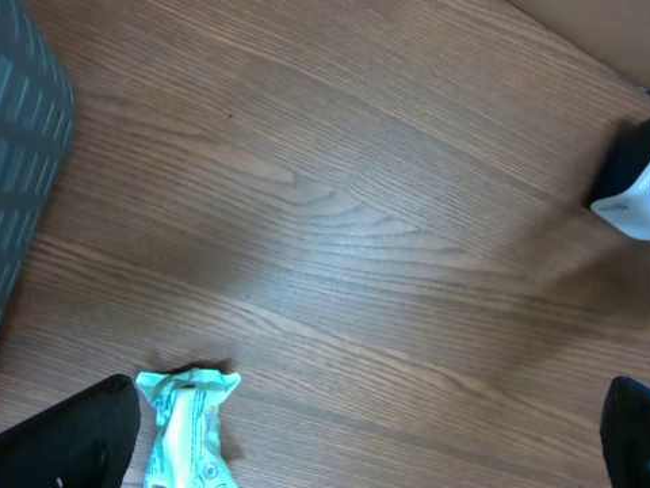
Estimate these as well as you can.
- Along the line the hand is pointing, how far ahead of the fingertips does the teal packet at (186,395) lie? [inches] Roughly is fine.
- 7 in
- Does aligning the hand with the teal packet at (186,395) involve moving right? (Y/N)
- N
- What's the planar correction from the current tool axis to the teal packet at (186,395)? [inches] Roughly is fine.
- 5 in left, 7 in down
